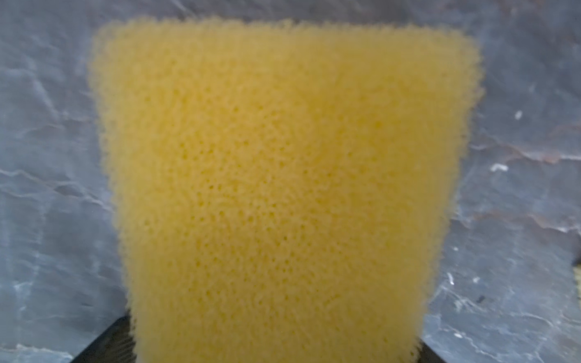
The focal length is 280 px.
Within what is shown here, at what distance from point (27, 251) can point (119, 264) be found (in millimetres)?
28

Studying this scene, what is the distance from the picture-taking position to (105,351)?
0.07 metres

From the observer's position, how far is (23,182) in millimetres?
71

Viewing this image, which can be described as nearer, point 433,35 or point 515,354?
point 433,35

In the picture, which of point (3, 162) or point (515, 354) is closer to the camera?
point (3, 162)

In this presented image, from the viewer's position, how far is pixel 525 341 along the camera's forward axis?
114mm

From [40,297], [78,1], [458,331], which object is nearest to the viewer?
[78,1]

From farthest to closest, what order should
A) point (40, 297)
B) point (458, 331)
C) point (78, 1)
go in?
point (458, 331)
point (40, 297)
point (78, 1)

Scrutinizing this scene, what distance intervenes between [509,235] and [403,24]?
0.07 m

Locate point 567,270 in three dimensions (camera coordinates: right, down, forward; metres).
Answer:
(0.092, 0.028, 0.107)

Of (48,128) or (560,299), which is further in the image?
(560,299)

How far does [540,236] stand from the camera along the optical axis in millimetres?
101

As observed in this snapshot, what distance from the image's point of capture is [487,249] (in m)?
0.10

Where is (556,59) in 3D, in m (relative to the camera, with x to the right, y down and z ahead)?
(0.071, -0.031, 0.084)

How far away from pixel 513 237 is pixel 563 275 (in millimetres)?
25

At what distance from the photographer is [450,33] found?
7.7 centimetres

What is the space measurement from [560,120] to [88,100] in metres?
0.13

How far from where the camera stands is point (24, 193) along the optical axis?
0.234 feet

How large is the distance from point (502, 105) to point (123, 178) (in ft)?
0.36

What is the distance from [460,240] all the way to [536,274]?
1.25 inches

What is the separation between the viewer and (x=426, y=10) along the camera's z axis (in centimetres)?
7.5

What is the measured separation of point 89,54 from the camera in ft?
0.21

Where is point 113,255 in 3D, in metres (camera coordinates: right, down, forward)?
(-0.056, 0.022, 0.081)
